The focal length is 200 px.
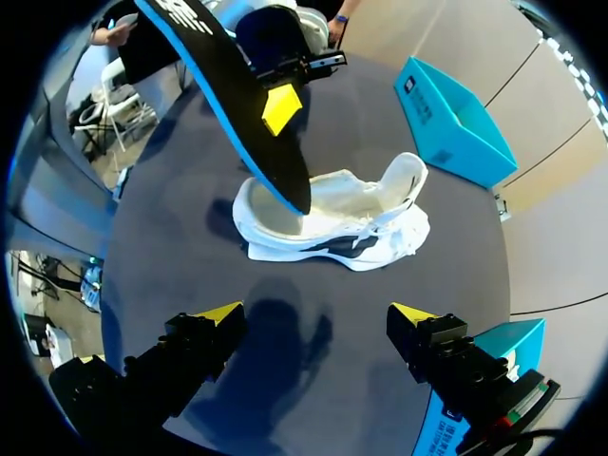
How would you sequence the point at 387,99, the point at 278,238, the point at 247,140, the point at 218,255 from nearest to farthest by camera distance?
the point at 247,140
the point at 278,238
the point at 218,255
the point at 387,99

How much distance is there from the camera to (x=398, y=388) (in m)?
0.246

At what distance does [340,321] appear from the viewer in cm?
27.0

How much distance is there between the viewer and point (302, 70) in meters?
0.151

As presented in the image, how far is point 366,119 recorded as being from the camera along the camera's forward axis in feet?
1.353

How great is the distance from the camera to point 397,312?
0.095 metres

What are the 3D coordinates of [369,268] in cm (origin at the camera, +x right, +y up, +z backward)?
(7.8, -5.3, -29.4)

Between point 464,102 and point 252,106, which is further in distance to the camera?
point 464,102

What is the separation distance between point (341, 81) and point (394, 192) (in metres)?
0.478

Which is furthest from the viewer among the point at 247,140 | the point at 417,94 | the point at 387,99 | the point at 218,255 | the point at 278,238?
the point at 387,99

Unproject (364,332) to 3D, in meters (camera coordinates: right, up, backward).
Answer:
(0.071, -0.148, -0.270)

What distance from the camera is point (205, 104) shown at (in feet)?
1.153

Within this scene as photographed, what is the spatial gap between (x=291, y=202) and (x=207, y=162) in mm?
259

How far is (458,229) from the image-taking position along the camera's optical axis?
1.199 feet

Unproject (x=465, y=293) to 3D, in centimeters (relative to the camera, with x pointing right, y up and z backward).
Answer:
(30.9, -12.5, -32.2)

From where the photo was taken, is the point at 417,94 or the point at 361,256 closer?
the point at 361,256

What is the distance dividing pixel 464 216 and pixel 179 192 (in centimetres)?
59.8

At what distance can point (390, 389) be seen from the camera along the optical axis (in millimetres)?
244

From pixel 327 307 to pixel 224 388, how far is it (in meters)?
0.206

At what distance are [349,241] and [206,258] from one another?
0.204 m

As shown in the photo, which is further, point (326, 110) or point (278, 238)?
point (326, 110)

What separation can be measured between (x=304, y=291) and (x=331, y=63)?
28.5cm

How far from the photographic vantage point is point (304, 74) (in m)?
0.156
